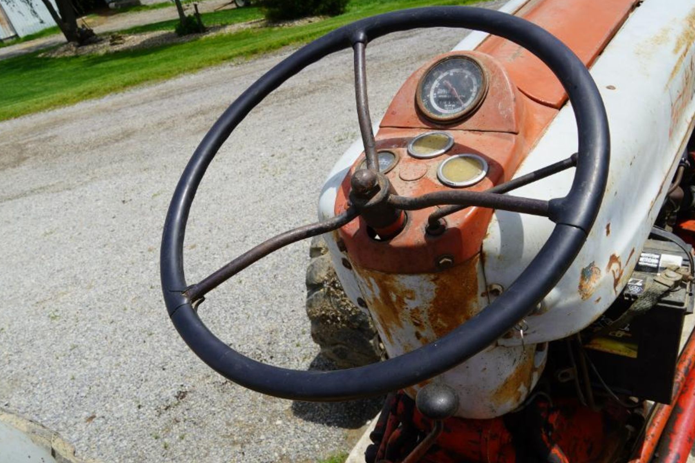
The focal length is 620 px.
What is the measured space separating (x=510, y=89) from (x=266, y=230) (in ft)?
10.4

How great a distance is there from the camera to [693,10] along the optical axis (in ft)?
5.97

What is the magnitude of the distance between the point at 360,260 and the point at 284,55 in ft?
28.5

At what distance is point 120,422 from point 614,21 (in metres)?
2.63

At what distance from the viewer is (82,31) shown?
52.4 feet

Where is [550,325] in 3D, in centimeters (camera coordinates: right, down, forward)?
(39, 18, 119)

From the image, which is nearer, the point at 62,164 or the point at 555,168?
the point at 555,168

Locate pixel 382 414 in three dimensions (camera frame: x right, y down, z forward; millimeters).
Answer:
(96, 506, 1721)

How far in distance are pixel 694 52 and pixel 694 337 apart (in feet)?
2.65

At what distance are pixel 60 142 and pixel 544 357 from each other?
718cm

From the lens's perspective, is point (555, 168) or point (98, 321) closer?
point (555, 168)

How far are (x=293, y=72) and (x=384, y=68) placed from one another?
5.86m

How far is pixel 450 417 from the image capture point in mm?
1427

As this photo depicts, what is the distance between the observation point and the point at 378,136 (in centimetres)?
137

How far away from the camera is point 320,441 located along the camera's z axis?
2.54m

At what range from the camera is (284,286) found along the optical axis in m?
3.60

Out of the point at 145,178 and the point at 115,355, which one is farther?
the point at 145,178

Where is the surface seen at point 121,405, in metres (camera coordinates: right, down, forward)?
(-1.10, 0.84, 3.04)

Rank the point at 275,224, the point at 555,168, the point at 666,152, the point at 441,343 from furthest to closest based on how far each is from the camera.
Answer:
the point at 275,224, the point at 666,152, the point at 555,168, the point at 441,343

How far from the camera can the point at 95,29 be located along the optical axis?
768 inches

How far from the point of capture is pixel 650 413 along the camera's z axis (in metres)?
1.69

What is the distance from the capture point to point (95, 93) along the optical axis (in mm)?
9480

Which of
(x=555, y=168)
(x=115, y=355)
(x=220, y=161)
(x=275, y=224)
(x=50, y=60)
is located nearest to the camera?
(x=555, y=168)
